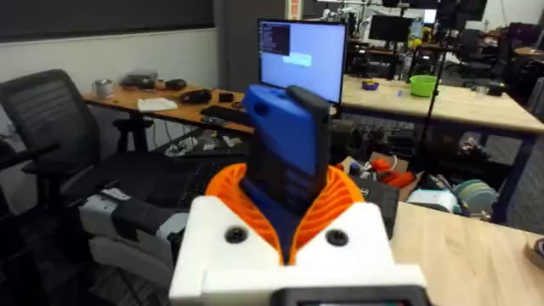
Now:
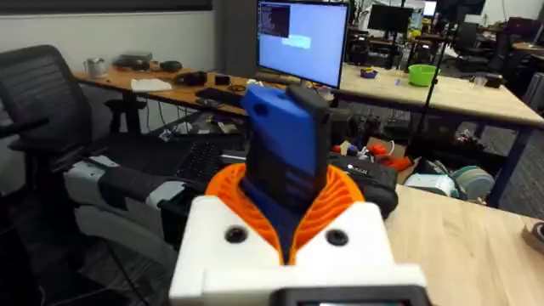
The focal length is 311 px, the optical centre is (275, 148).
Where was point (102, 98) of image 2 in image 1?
[110, 118]
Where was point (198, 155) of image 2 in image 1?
[204, 176]
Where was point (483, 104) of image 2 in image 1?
[485, 114]
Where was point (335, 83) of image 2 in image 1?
[336, 99]
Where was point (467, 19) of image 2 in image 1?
[467, 26]
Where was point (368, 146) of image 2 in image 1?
[371, 161]
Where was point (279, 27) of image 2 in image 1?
[280, 46]
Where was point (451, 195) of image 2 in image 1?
[453, 211]
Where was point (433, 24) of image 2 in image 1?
[433, 33]
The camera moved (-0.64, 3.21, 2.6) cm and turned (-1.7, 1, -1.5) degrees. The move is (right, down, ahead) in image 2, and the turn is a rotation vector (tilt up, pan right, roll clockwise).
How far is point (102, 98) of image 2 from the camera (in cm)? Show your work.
Match in image 1: (110, 118)
Lens distortion: small
With the camera's turn undone = (110, 118) rotated by (1.7, -1, 1.5) degrees = (103, 104)
Parallax in y = 104 - 98 = 6 px, too small to triangulate
Depth: about 219.8 cm
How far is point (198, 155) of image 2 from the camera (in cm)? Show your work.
Match in image 1: (204, 176)
Lens distortion: small
With the camera's turn undone = (204, 176) rotated by (1.7, -1, 1.5) degrees = (198, 165)
Parallax in y = 165 - 155 = 10 px
Pixels from centre = 165 - 148 = 17 px
Depth = (focal length * move down - pixels from centre * move ahead) / parallax = (311 * 3.21 - 17 * 2.6) / 10 = (998.31 - 44.2) / 10 = 954.11 / 10 = 95.4 cm
